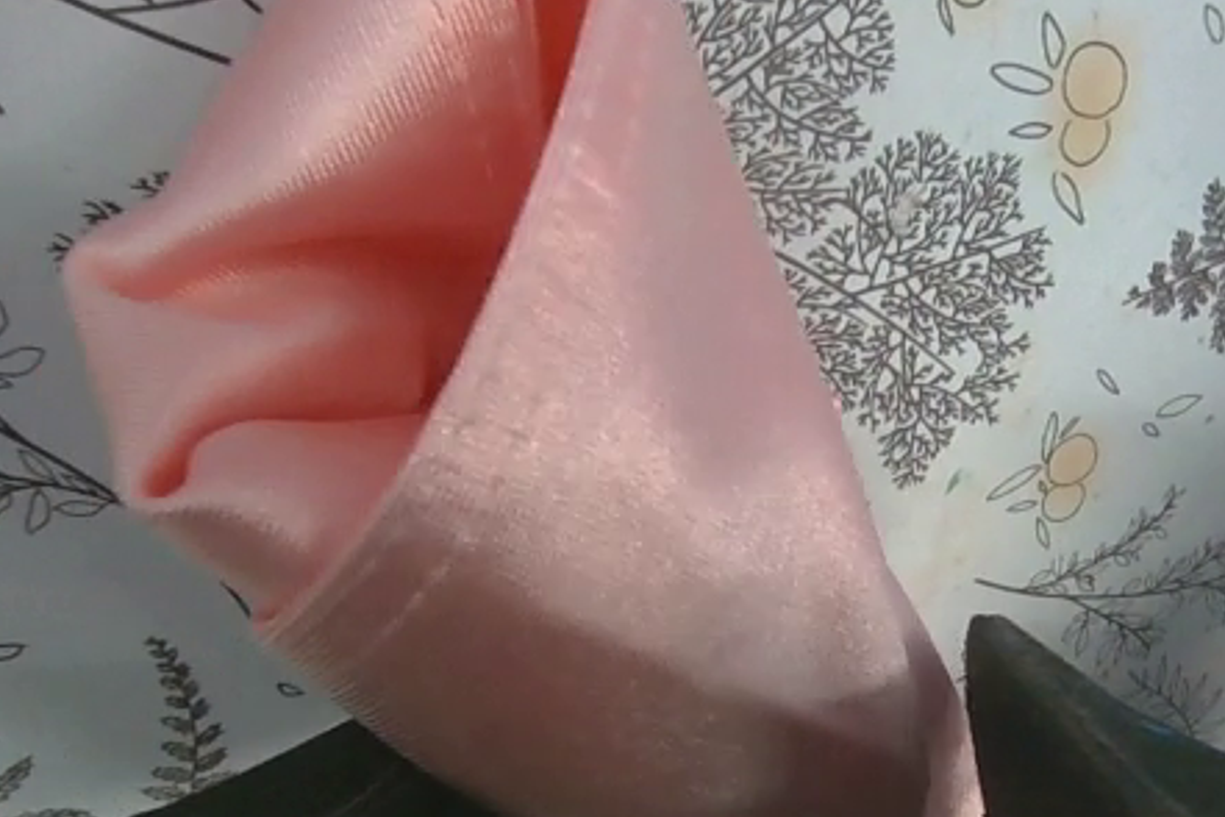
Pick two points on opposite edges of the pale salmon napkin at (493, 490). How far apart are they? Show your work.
True size: about 5.5 cm
Edges: (239, 588), (814, 367)
Size in pixels = sqrt((814 - 239)^2 + (588 - 367)^2) = 616 px
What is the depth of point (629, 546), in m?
0.09
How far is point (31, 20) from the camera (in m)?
0.10
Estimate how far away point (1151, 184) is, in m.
0.16
